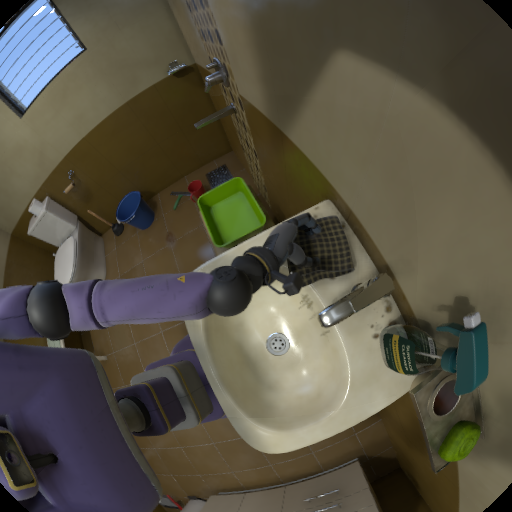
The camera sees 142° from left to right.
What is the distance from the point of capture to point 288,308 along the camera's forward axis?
500 mm

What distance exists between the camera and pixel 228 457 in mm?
939

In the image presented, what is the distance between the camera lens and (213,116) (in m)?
0.766

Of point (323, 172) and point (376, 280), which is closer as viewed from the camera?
point (376, 280)

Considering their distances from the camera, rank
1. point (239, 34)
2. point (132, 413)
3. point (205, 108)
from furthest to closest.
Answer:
point (205, 108) > point (132, 413) > point (239, 34)

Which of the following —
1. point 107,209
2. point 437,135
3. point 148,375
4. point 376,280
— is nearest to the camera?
point 437,135

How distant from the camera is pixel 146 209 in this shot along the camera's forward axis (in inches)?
59.07

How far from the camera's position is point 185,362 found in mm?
732

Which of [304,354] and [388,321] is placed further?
[304,354]

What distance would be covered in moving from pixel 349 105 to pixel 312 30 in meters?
0.125

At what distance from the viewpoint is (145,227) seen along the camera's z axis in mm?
1593

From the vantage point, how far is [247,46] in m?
0.306

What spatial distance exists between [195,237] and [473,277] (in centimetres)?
152.6

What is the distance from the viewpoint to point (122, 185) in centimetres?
143.1

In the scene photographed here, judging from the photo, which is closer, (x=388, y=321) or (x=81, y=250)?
(x=388, y=321)

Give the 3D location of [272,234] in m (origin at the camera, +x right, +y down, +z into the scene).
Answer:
(0.029, -0.038, 0.358)

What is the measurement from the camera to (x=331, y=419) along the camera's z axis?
30.5cm

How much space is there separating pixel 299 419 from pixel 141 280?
0.414m

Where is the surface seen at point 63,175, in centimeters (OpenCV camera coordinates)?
(-147.1, -61.5, 99.7)

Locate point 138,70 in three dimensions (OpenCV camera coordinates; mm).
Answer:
(-706, -1115, 731)

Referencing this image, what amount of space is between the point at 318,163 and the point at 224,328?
1.442 ft

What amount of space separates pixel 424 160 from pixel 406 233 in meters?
0.122

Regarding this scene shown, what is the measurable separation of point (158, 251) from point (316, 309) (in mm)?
1440
